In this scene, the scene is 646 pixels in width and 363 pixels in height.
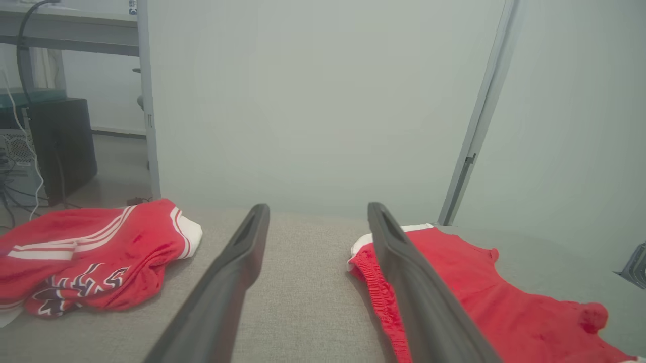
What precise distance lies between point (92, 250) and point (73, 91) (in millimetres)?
2968

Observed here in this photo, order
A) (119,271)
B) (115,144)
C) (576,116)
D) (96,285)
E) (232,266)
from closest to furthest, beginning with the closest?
(232,266)
(96,285)
(119,271)
(576,116)
(115,144)

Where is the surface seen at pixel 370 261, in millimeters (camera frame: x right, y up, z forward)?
(61, -89, 319)

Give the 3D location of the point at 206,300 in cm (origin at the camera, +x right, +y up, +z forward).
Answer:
(-2.9, -2.7, 6.2)

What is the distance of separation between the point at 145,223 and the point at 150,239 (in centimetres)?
3.8

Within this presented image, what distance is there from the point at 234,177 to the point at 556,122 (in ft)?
3.437

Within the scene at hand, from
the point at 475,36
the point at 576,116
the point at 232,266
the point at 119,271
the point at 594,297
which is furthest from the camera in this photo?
the point at 576,116

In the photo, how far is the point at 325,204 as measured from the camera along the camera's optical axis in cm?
81.7

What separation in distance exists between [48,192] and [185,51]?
1.024 m

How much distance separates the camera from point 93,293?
23.2 centimetres

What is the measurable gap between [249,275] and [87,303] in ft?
0.901

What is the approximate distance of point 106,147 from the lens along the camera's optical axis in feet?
6.923

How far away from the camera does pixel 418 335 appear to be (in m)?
0.061

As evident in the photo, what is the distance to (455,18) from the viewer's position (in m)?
0.650

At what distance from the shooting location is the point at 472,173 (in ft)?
2.704

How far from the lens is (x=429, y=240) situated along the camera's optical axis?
45.3 centimetres

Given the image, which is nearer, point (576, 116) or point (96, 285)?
point (96, 285)

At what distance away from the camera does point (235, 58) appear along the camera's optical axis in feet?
2.101

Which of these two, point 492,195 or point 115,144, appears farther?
point 115,144

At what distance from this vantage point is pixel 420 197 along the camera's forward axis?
838 mm

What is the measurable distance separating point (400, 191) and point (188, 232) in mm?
653

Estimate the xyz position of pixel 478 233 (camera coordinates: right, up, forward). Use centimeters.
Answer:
(34.9, -9.1, 55.0)

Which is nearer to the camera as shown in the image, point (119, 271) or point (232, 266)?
point (232, 266)
